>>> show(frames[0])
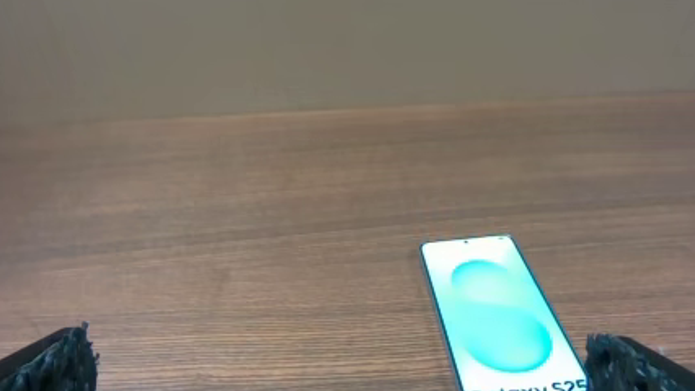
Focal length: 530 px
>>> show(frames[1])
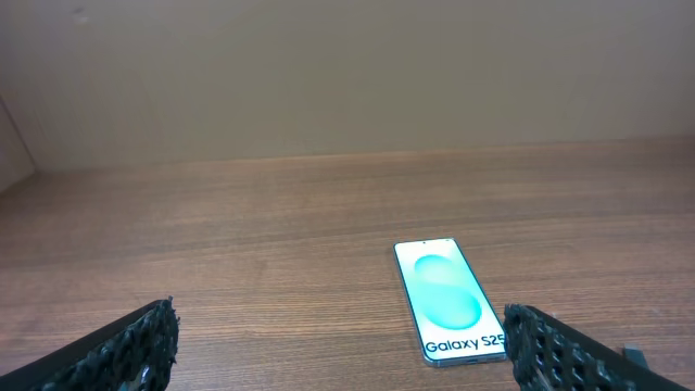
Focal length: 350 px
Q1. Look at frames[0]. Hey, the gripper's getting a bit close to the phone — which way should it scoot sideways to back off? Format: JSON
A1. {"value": "left"}

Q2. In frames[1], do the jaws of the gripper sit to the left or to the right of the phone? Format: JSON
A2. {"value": "left"}

